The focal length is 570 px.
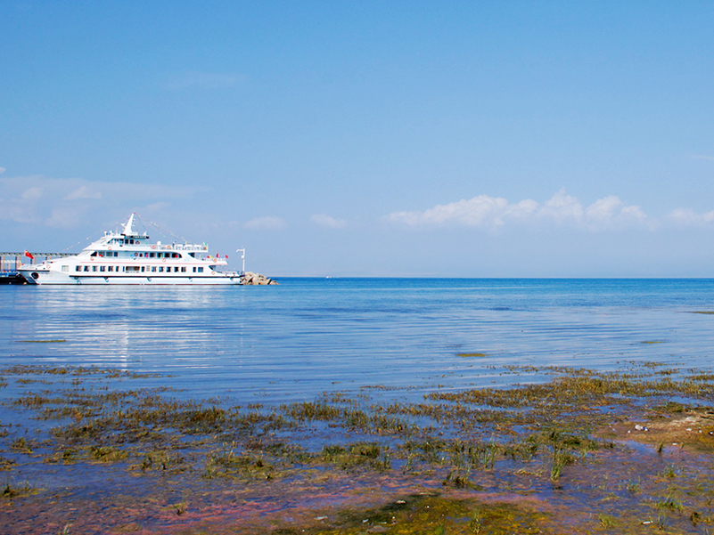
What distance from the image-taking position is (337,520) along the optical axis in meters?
6.68

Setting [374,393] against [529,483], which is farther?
[374,393]

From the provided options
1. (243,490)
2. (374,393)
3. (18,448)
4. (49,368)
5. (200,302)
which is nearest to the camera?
(243,490)

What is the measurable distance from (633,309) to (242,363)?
172ft

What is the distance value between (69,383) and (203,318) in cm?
2925

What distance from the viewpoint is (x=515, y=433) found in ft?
35.1

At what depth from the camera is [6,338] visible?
90.8ft

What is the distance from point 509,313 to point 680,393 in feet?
127

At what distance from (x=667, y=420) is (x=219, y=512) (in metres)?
9.05

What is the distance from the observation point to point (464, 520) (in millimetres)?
6691

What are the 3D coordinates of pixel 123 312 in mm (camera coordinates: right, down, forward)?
(-19807, 3856, 47969)

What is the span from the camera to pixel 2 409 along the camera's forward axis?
12.4 m

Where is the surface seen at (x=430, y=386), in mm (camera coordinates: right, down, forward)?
(2074, 3389, 16047)

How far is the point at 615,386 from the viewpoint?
51.3 ft

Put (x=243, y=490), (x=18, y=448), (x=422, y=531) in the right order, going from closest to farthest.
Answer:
(x=422, y=531) → (x=243, y=490) → (x=18, y=448)

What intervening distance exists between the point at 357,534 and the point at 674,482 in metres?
4.76

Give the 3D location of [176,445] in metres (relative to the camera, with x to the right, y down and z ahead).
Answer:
(-3.09, 3.06, 9.71)

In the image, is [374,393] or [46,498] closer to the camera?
[46,498]

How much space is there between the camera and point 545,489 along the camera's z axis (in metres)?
7.72

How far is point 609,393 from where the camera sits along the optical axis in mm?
14711

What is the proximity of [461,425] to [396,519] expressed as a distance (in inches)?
190

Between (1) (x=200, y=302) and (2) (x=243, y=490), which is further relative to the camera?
(1) (x=200, y=302)

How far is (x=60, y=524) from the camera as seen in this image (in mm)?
6500
